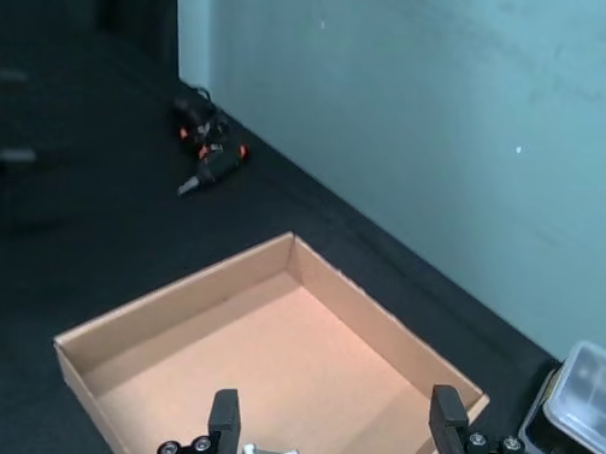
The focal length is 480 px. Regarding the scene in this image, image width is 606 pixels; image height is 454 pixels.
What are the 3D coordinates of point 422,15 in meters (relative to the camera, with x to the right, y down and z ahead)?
(0.172, -0.305, 0.692)

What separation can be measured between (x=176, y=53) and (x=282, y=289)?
767 millimetres

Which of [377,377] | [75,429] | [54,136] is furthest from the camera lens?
[54,136]

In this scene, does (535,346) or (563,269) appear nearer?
(535,346)

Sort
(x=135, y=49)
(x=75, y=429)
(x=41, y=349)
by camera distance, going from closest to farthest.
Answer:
1. (x=75, y=429)
2. (x=41, y=349)
3. (x=135, y=49)

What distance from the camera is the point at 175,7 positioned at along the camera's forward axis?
946 millimetres

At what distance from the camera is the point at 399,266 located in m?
0.465

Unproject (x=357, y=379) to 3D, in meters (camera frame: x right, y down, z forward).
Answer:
(0.041, 0.116, 0.354)

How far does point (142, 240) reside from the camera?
0.421 m

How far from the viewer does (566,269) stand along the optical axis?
0.651 metres

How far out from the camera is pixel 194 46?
106.5 cm

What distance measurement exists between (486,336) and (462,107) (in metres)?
0.389

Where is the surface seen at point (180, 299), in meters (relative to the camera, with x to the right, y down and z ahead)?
(-0.090, 0.053, 0.344)

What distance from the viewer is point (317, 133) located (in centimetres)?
91.9

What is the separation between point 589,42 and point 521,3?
0.097 meters

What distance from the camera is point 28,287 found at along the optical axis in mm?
355

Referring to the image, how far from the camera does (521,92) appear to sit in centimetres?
62.5

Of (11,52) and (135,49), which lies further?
(135,49)

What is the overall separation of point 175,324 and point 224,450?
0.233m

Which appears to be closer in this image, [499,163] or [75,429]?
[75,429]

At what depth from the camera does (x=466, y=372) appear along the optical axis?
38.3cm

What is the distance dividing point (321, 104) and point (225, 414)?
800 mm

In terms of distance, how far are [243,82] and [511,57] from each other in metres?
0.579
